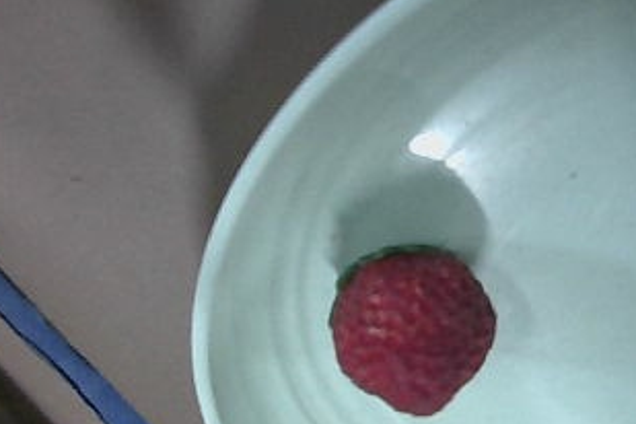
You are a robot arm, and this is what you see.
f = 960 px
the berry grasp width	32 mm
